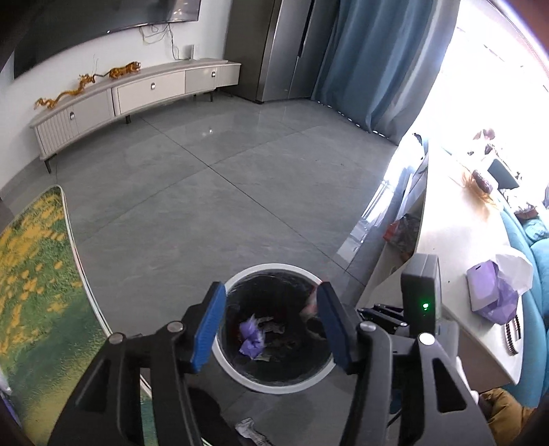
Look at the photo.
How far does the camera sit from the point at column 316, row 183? 1.078m
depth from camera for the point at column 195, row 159 1.028m
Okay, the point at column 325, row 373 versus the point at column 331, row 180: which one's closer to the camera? the point at column 325, row 373
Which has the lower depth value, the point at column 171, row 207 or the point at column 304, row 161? the point at column 171, row 207
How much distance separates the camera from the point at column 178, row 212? 0.789m
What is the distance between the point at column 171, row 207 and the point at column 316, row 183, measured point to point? 0.722m
